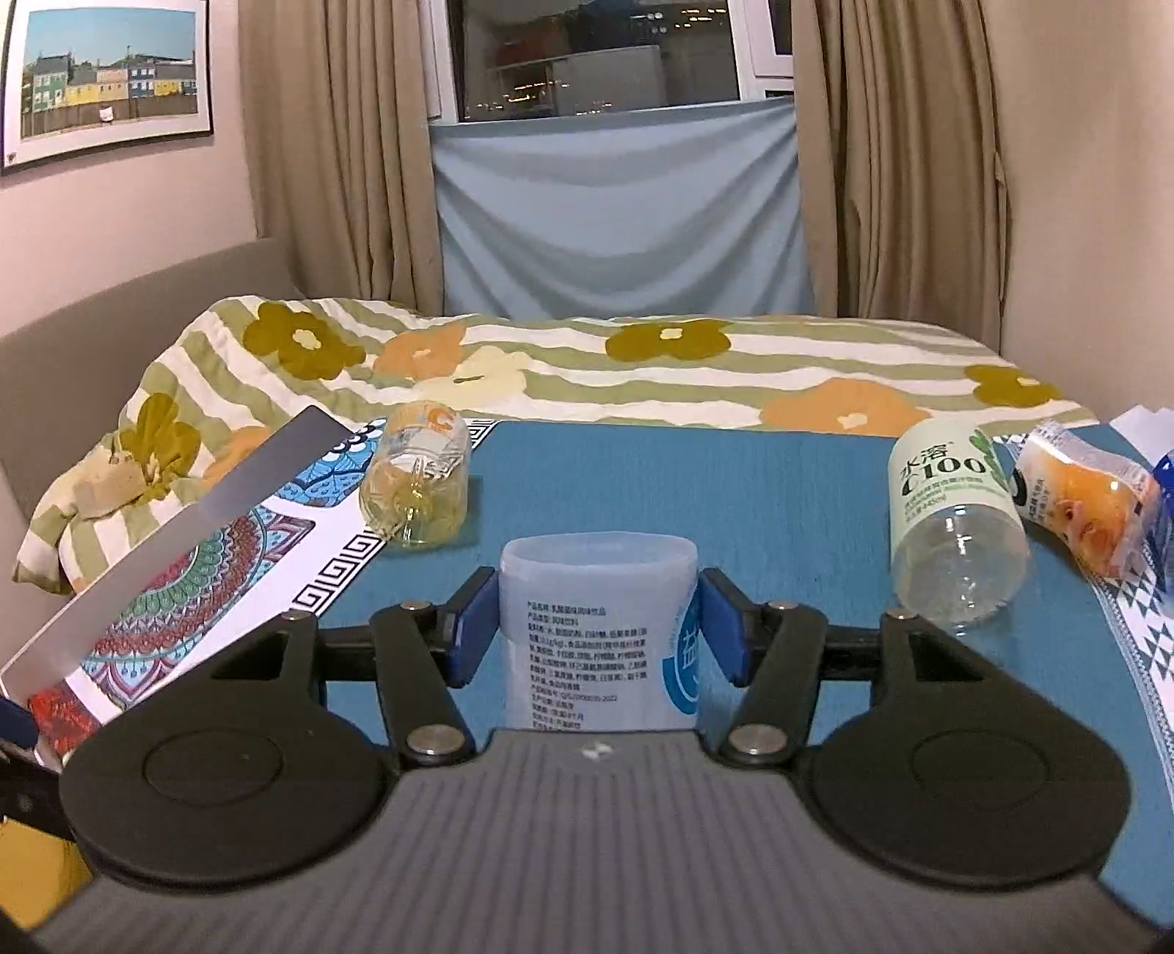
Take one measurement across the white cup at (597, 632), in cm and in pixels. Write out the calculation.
Real span ≈ 4.6 cm
Endpoints: (501, 633), (697, 631)
Span in pixels = √((697 − 501)² + (633 − 631)²) = 196 px
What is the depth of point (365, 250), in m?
1.471
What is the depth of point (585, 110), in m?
1.360
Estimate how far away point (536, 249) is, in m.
1.558
